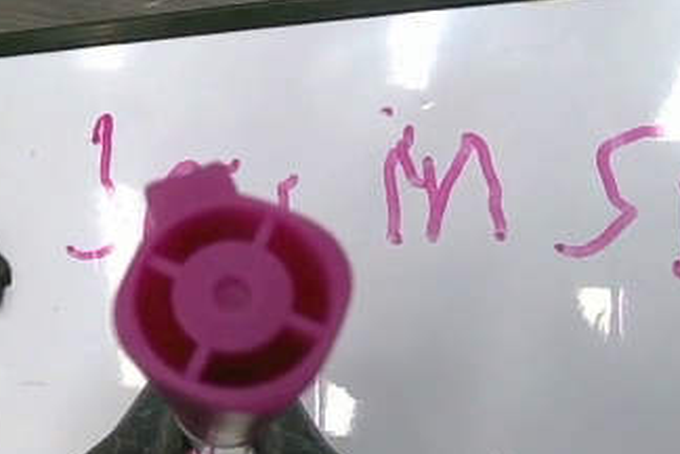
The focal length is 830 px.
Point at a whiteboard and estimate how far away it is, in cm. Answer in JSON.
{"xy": [615, 207], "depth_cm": 16.3}
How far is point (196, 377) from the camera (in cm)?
6.0
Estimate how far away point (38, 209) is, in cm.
20.4
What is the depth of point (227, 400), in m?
0.06
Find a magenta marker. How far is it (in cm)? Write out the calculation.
Position in the image: (238, 286)
Edges: (163, 392), (278, 208)
Span in the image = √((278 − 163)² + (392 − 208)²) = 217 px
True span ≈ 1.6 cm
Depth = focal length × true span ÷ span in the image = 830 × 1.6 ÷ 217 = 6.1 cm
